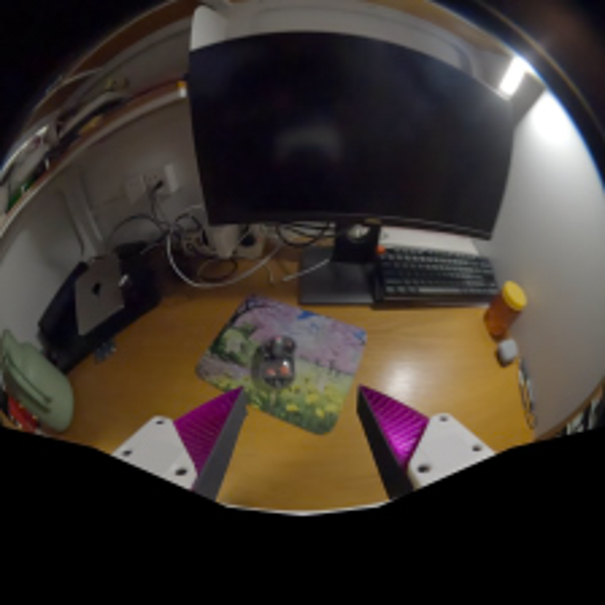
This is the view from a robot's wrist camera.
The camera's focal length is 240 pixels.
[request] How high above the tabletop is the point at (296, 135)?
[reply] 32.2 cm
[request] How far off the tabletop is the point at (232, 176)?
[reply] 26.6 cm
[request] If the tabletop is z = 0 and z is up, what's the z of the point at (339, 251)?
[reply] 4.4 cm
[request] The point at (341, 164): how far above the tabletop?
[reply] 27.8 cm
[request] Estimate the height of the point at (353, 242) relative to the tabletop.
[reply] 7.2 cm
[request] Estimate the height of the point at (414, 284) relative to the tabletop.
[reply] 5.2 cm
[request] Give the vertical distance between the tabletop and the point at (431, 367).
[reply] 0.0 cm
